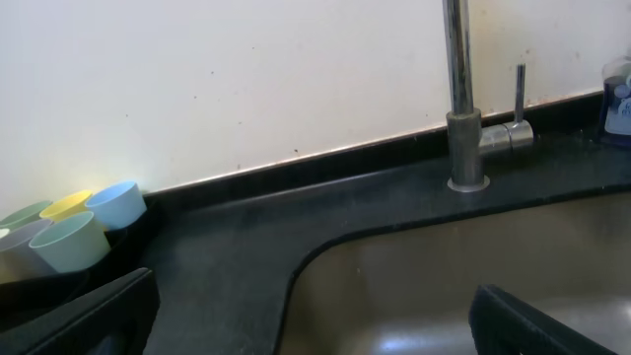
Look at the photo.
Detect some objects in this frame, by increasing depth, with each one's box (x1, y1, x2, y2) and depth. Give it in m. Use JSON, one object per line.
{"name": "metal faucet", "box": [443, 0, 533, 192], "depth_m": 0.378}
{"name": "light green cup", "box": [29, 212, 110, 273], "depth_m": 0.406}
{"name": "stainless steel sink", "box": [279, 193, 631, 355], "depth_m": 0.413}
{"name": "black tray", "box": [0, 201, 164, 332], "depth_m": 0.427}
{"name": "gray cup", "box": [0, 219, 55, 283], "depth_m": 0.432}
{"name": "light blue cup", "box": [85, 181, 147, 231], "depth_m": 0.480}
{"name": "yellow cup", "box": [39, 190, 93, 222], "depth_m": 0.519}
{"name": "light green cup", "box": [0, 201, 52, 231], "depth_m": 0.533}

